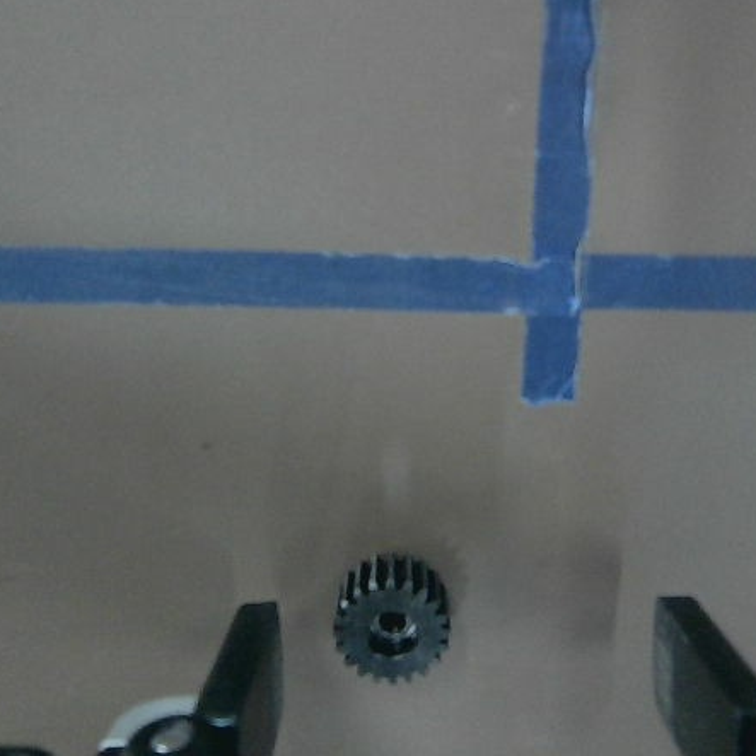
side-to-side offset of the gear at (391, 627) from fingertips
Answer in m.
Left: 0.014 m.
